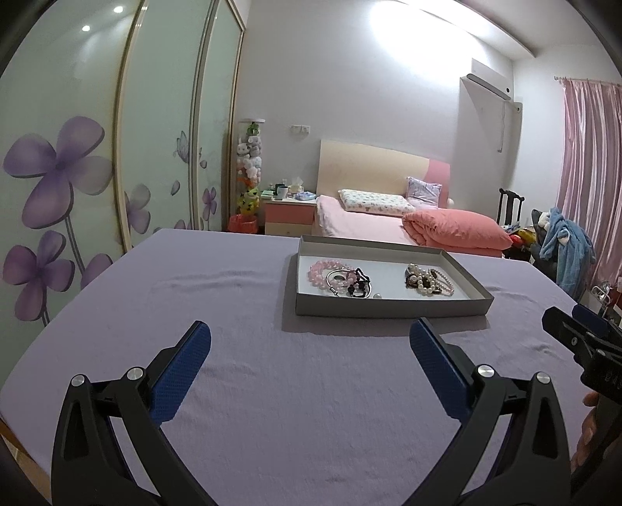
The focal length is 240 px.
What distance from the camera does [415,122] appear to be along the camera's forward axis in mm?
2066

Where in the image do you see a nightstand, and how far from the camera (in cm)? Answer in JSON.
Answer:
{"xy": [289, 212], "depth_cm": 205.9}

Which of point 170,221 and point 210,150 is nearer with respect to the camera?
point 170,221

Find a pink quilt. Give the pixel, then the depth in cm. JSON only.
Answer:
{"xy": [455, 233], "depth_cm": 122.7}

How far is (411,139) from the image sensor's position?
7.031ft

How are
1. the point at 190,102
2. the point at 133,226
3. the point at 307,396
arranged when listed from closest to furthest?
the point at 307,396
the point at 133,226
the point at 190,102

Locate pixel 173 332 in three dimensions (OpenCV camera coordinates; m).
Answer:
(-0.161, 0.094, 0.237)

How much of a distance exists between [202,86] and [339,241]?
4.739 ft

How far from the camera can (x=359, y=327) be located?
0.288 metres

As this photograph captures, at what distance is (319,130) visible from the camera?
2.094m

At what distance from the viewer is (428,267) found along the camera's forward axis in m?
0.468

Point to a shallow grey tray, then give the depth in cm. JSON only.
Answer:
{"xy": [388, 307], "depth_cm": 29.6}

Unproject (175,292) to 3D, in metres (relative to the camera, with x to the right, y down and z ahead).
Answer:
(-0.196, 0.059, 0.308)

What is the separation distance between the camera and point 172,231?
51.6 cm

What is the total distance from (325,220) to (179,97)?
1286 mm

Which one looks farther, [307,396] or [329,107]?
[329,107]

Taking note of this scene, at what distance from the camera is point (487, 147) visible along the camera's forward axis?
2.150 m

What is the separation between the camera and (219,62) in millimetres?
1325

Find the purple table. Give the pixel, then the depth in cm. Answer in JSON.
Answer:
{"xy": [194, 295], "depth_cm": 30.9}

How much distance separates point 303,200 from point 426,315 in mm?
1862

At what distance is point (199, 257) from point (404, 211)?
1864mm
